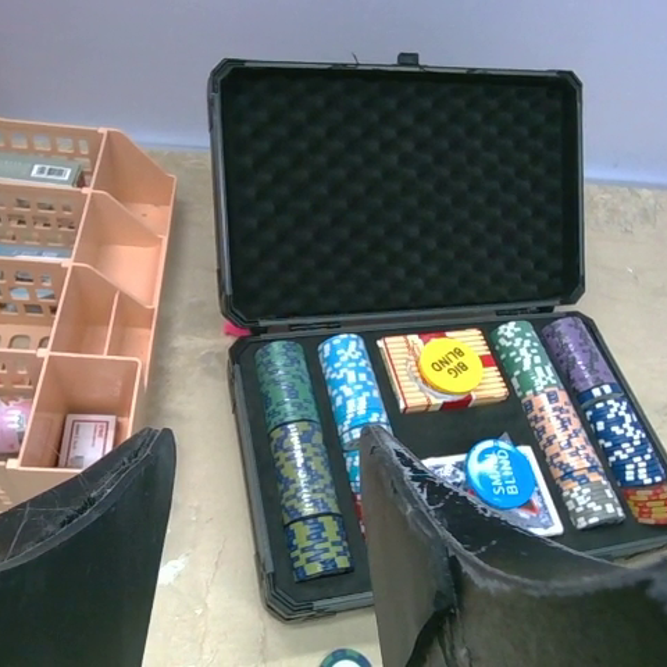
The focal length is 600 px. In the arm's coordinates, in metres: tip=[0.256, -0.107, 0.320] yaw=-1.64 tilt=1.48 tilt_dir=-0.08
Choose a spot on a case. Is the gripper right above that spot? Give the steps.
Case: at (399, 167)
Where the gripper would land: (213, 655)
Error right in the picture ≈ 0.123 m
Error up in the picture ≈ 0.359 m
Picture right, in the arm's axes = (cos(yaw), sin(yaw)) = (cos(-1.64), sin(-1.64)) = (-0.069, -0.998)
Picture up, in the arm's axes = (-sin(yaw), cos(yaw)) = (0.998, -0.069)
Move = error right × picture right + error up × picture up = 0.123 × (-0.069, -0.998) + 0.359 × (0.998, -0.069) = (0.350, -0.148) m
New position = tip + move = (0.256, -0.107) + (0.350, -0.148) = (0.606, -0.255) m
Distance to move = √(0.350² + (-0.148)²) = 0.380 m
Lined up (within 0.02 m)? 0.380 ≥ 0.02, so no
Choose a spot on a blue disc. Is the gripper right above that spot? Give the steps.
Blue disc: at (498, 468)
Where the gripper would land: (213, 655)
Error right in the picture ≈ 0.184 m
Error up in the picture ≈ 0.109 m
Picture right, in the arm's axes = (cos(yaw), sin(yaw)) = (cos(-1.64), sin(-1.64)) = (-0.069, -0.998)
Picture up, in the arm's axes = (-sin(yaw), cos(yaw)) = (0.998, -0.069)
Move = error right × picture right + error up × picture up = 0.184 × (-0.069, -0.998) + 0.109 × (0.998, -0.069) = (0.096, -0.191) m
New position = tip + move = (0.256, -0.107) + (0.096, -0.191) = (0.352, -0.298) m
Distance to move = √(0.096² + (-0.191)²) = 0.214 m
Lined up (within 0.02 m)? 0.214 ≥ 0.02, so no
